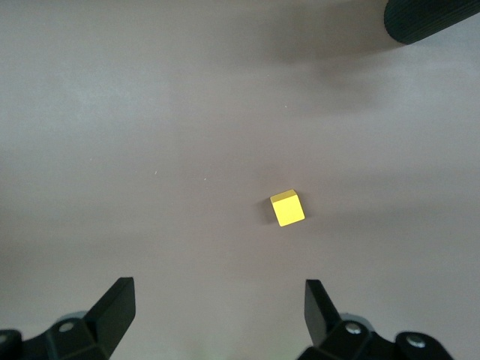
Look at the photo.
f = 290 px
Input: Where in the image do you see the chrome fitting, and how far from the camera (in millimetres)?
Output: no chrome fitting in this image
Input: Should the hand be moved left or right to match up with the block near (287, 209)?
Output: right
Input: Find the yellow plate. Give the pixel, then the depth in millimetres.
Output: no yellow plate visible
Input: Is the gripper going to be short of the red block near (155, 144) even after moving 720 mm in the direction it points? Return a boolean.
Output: no red block in this image
